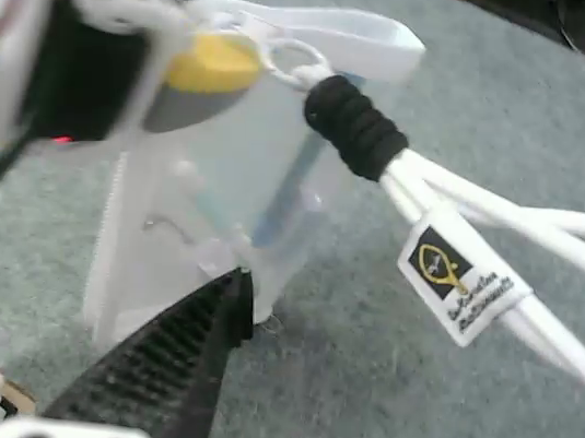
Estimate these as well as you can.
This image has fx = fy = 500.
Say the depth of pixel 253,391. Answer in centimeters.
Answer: About 32.3 centimeters.
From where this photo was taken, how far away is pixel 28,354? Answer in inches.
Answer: About 12.7 inches.
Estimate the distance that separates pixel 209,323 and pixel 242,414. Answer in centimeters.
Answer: The distance is about 22.9 centimeters.
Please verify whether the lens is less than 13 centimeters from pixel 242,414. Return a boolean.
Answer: false
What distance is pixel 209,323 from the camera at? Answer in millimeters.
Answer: Approximately 113 millimeters.
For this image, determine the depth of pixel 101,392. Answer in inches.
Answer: Maybe 3.4 inches.
